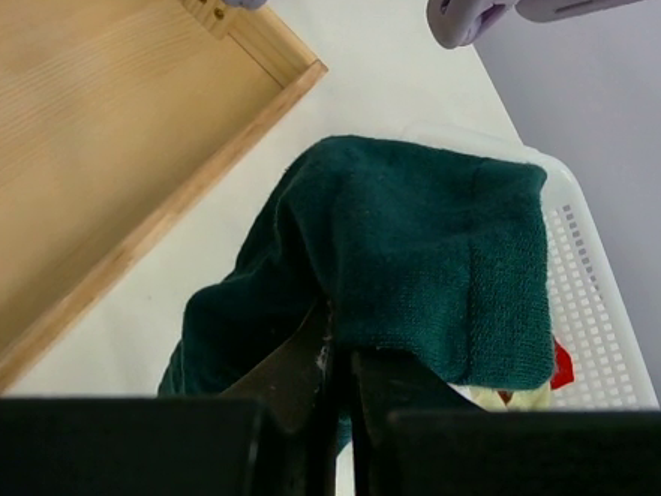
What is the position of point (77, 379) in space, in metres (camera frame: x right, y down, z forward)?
(-0.164, 0.085, 0.387)

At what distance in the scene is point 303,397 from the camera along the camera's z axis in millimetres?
81

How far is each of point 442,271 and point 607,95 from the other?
806mm

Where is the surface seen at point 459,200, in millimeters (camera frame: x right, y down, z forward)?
(29, -11, 130)

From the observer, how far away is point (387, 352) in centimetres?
10.1

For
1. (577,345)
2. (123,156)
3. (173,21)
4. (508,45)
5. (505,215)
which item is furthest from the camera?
(508,45)

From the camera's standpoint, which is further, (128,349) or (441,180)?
(128,349)

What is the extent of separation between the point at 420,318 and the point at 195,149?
1.398 feet

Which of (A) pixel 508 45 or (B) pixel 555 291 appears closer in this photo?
(B) pixel 555 291

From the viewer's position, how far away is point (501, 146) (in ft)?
1.964

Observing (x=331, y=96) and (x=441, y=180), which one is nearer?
(x=441, y=180)

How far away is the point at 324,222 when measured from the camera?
131 millimetres

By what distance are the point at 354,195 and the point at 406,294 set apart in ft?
0.108

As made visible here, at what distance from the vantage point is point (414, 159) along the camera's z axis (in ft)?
0.467

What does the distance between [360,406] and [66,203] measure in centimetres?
39.4

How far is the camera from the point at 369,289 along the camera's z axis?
0.105 meters

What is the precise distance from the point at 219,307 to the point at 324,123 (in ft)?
1.579

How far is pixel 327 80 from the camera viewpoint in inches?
25.26

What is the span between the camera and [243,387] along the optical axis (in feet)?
0.286

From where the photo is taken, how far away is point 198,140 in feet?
1.646

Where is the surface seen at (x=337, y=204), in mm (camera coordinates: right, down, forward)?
(2, -10, 130)

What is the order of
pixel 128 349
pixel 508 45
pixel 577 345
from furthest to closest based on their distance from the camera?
pixel 508 45, pixel 577 345, pixel 128 349

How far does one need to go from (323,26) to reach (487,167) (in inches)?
23.44
